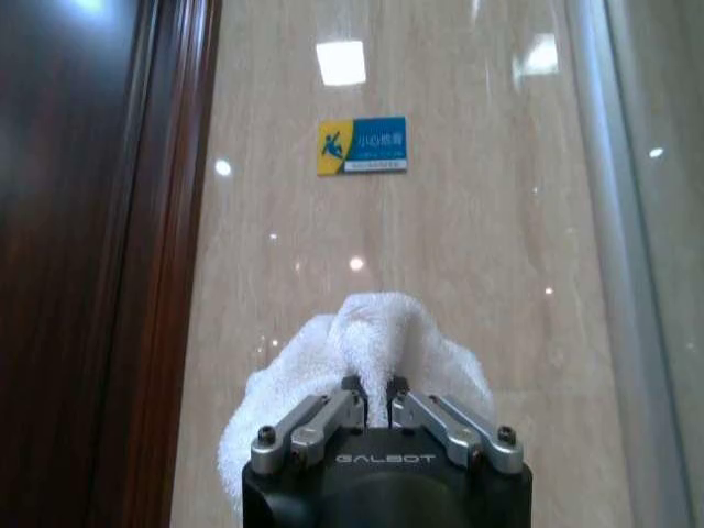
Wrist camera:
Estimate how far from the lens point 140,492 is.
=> Around 43.0 cm.
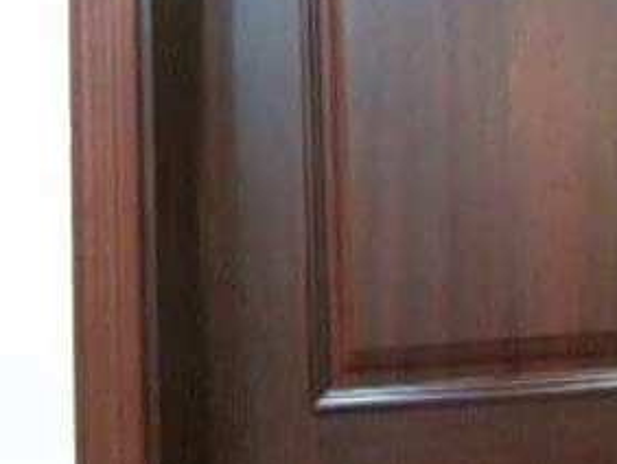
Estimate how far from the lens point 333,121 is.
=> Around 76.6 cm.
